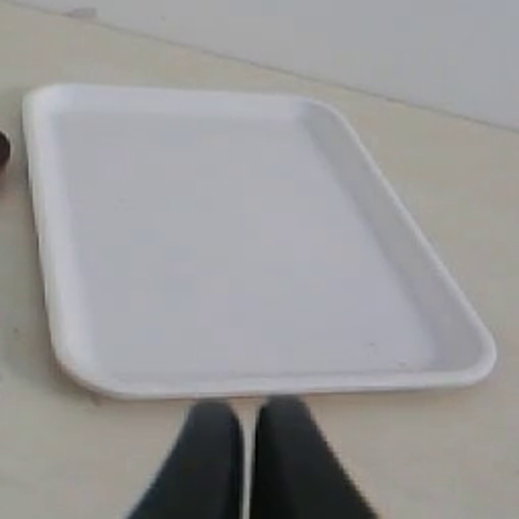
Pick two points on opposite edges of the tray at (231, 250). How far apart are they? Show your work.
Real size ≈ 20.0 cm
Edges: (39, 244), (419, 230)
Apparent size = √((419 - 39)² + (244 - 230)²) = 380 px
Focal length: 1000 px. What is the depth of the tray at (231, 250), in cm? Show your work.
Depth = focal length · real size / apparent size = 1000 · 20.0 / 380 = 52.6 cm
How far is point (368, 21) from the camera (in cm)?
66.9
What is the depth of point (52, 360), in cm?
40.7
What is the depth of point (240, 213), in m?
0.527
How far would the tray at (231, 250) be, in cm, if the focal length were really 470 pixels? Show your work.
Depth = focal length · real size / apparent size = 470 · 20.0 / 380 = 24.7 cm
